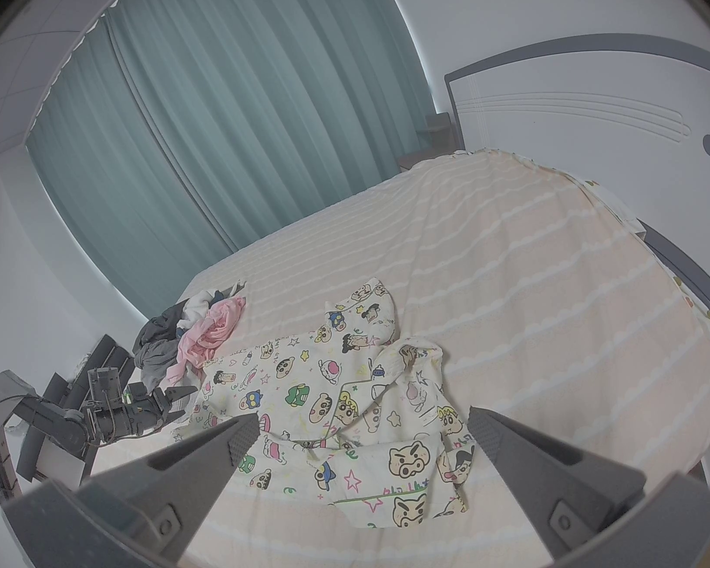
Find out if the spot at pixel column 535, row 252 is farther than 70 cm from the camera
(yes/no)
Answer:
no
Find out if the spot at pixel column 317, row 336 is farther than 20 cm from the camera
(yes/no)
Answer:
yes
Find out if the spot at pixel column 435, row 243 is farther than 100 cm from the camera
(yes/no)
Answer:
no
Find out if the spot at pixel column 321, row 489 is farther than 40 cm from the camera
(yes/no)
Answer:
no
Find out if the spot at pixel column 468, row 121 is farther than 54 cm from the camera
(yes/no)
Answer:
yes
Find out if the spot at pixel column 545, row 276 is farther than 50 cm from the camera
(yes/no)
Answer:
no
